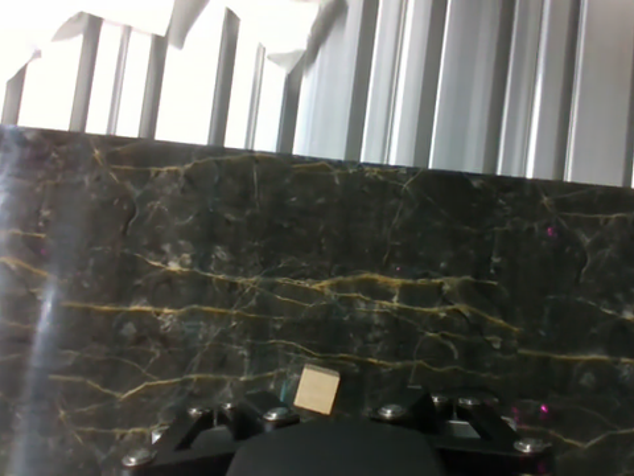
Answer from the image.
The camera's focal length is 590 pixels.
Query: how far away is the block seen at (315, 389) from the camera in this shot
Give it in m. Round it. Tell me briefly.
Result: 0.32 m from the camera.
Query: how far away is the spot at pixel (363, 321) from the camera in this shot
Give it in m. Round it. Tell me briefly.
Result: 0.34 m from the camera.
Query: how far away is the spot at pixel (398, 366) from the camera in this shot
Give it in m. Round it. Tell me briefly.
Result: 0.33 m from the camera.
